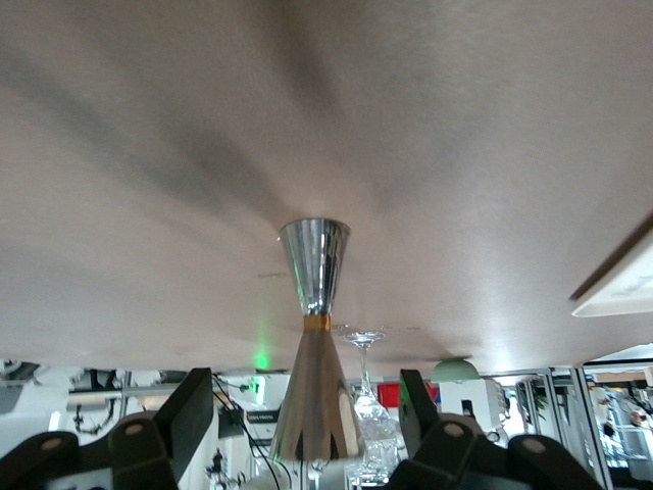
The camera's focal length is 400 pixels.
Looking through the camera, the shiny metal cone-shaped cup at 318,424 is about sixteen centimetres away.
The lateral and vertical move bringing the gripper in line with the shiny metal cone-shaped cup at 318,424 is one centimetre to the right and one centimetre down.
